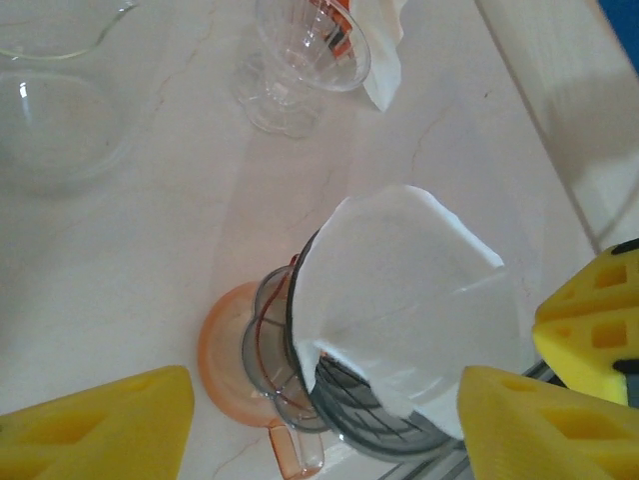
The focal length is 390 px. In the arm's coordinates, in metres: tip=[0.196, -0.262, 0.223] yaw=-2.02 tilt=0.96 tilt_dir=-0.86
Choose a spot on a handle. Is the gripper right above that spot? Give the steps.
Handle: pixel (310, 454)
Spot straight below the gripper: (173, 399)
Offset right in the image ≈ 0.067 m
Offset up in the image ≈ -0.030 m
Image right, in the arm's axes = (cos(yaw), sin(yaw)) = (cos(-2.02), sin(-2.02)) = (-0.434, -0.901)
Image up, in the arm's axes = (-sin(yaw), cos(yaw)) = (0.901, -0.434)
Move = offset right × image right + offset up × image up = 0.067 × (-0.434, -0.901) + (-0.030) × (0.901, -0.434) = (-0.056, -0.047) m
Goal = tip + move = (0.196, -0.262) + (-0.056, -0.047) = (0.140, -0.309) m
Distance to move = √((-0.056)² + (-0.047)²) = 0.073 m
Lined up (within 0.02 m)? 0.073 ≥ 0.02, so no
